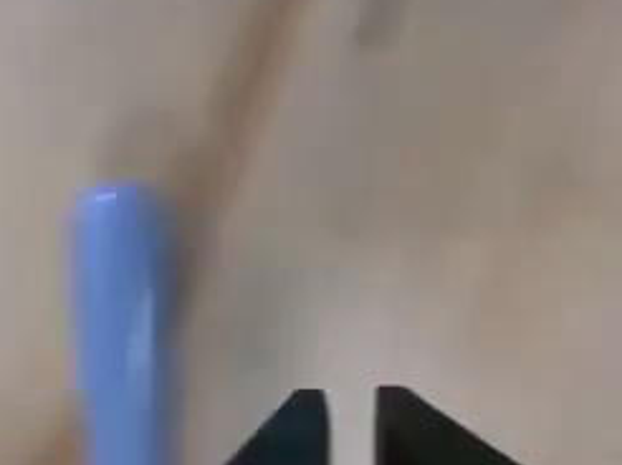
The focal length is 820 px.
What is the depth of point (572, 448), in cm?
13.2
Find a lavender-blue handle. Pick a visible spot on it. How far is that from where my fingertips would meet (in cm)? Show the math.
Where the fingertips would meet: pixel (359, 428), depth ~ 11.0 cm
Lavender-blue handle: pixel (122, 231), depth ~ 13.3 cm
Ahead = object depth - fingertip depth = 13.3 - 11.0 = 2.3 cm
Right of the fingertips ~ -3.6 cm
Down from the fingertips ~ -2.8 cm
Total distance = sqrt(ahead**2 + right**2 + down**2) = sqrt(2.3**2 + (-3.6)**2 + (-2.8)**2) = 5.1 cm
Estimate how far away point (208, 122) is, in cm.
12.6
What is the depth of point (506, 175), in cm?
12.1
